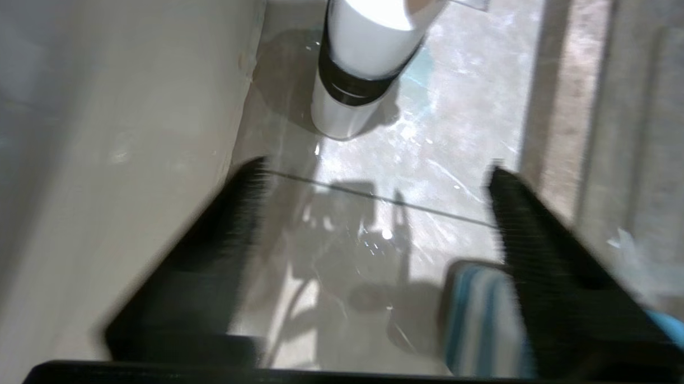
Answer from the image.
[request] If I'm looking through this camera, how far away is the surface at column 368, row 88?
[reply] It's about 22.6 centimeters away.
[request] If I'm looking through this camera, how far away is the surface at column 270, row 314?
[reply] It's about 37.1 centimeters away.
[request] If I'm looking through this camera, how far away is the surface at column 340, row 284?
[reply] It's about 38.2 centimeters away.
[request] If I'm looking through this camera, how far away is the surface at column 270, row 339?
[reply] It's about 37.0 centimeters away.
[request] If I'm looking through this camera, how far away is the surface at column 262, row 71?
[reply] It's about 38.3 centimeters away.
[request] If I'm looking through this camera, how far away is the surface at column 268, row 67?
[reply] It's about 38.4 centimeters away.
